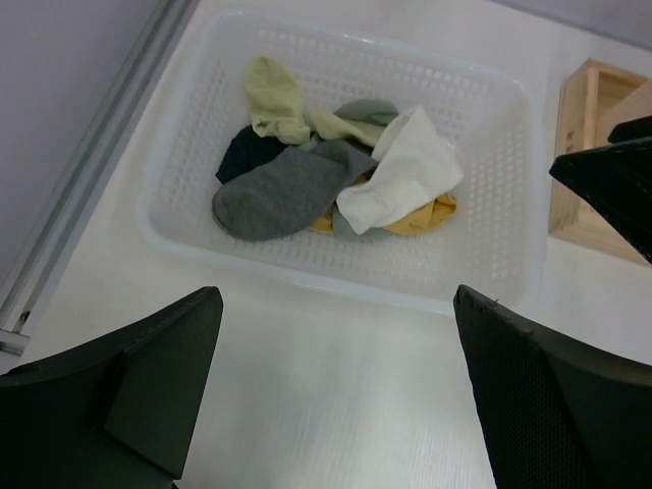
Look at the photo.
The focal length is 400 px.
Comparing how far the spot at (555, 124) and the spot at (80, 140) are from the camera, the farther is the spot at (555, 124).
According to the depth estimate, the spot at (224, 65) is 40.3 centimeters from the camera.
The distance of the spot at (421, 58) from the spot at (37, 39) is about 36.9 centimeters.
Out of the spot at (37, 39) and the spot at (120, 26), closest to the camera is the spot at (37, 39).
